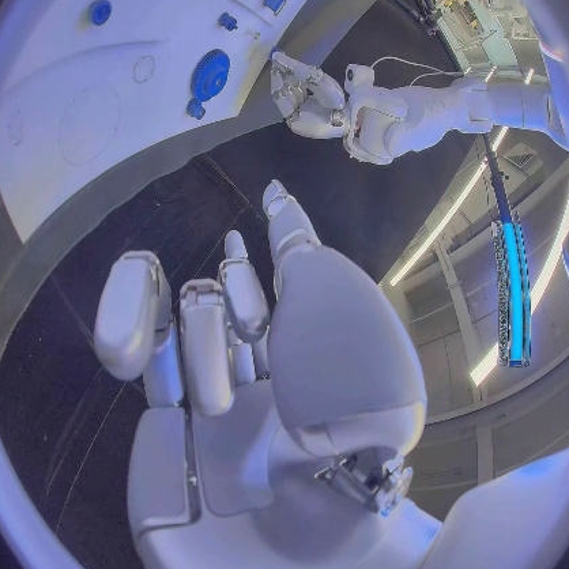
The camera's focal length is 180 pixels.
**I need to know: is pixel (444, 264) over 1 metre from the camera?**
yes

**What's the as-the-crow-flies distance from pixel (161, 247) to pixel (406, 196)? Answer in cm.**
138.1 centimetres

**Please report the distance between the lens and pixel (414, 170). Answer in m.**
0.910 metres

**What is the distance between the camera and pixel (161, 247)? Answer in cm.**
62.1 centimetres

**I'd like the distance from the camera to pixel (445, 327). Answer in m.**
2.119 metres

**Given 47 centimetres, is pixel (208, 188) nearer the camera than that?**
no

